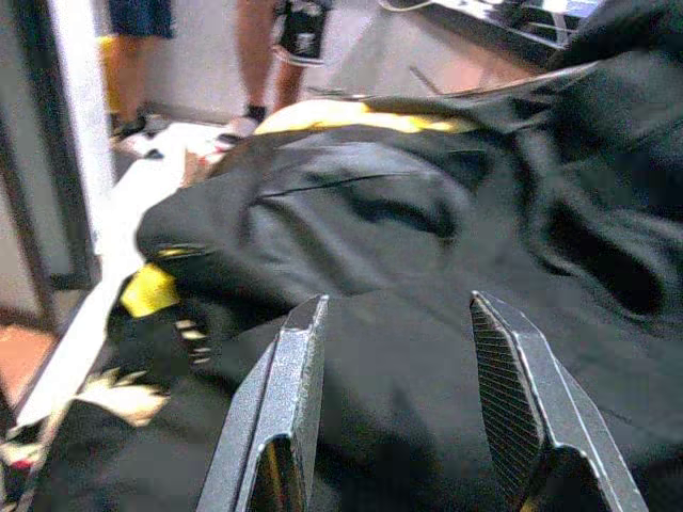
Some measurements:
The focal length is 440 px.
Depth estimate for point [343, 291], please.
approximately 18.7cm
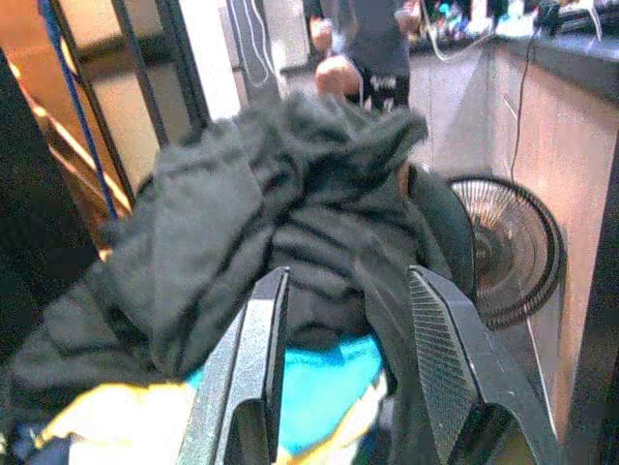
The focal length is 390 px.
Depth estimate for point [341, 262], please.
approximately 28.8cm
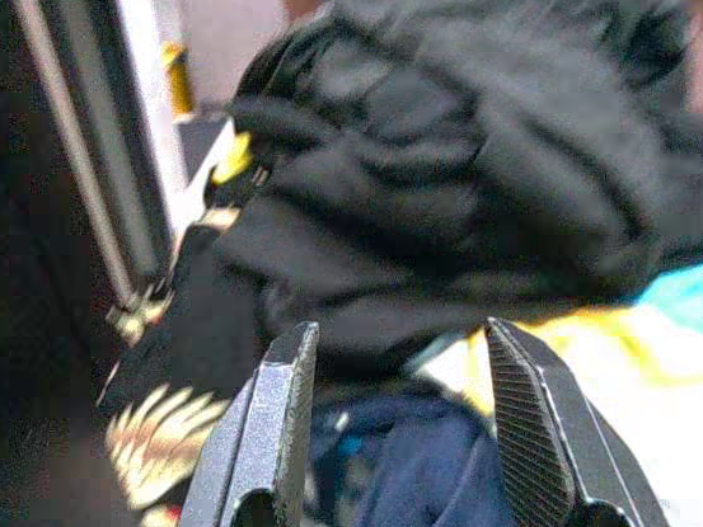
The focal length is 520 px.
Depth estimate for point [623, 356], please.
approximately 24.4cm
